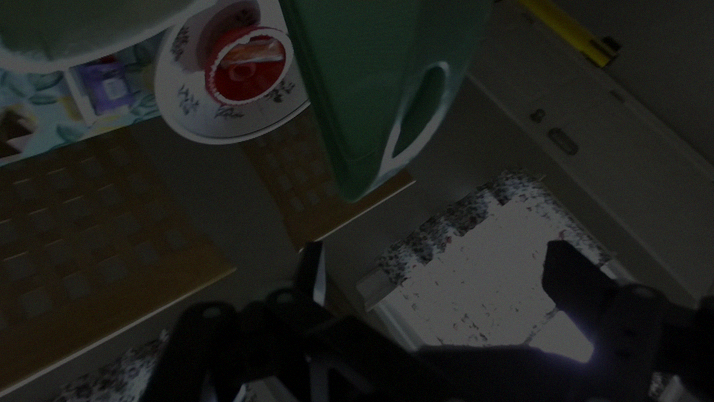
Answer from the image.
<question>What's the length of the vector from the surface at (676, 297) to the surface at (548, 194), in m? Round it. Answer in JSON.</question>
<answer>{"value_m": 0.8}</answer>
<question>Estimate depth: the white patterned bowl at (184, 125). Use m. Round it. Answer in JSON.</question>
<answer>{"value_m": 0.6}</answer>
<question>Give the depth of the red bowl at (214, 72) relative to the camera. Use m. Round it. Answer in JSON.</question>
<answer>{"value_m": 0.6}</answer>
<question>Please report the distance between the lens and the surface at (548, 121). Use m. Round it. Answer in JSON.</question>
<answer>{"value_m": 2.4}</answer>
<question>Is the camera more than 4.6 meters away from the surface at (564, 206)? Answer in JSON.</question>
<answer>{"value": false}</answer>
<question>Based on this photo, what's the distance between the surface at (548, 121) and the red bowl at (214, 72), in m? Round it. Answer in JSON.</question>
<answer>{"value_m": 2.2}</answer>
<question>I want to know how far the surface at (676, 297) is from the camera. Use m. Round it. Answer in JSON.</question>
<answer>{"value_m": 2.0}</answer>
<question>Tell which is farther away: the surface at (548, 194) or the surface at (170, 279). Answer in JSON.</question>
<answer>{"value": "surface at (548, 194)"}</answer>
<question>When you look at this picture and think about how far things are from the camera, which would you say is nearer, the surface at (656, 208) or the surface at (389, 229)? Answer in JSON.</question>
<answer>{"value": "surface at (389, 229)"}</answer>
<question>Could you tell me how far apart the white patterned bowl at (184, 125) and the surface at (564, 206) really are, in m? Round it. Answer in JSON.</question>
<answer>{"value_m": 1.9}</answer>
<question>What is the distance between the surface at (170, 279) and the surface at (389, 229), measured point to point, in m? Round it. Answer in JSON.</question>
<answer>{"value_m": 1.0}</answer>
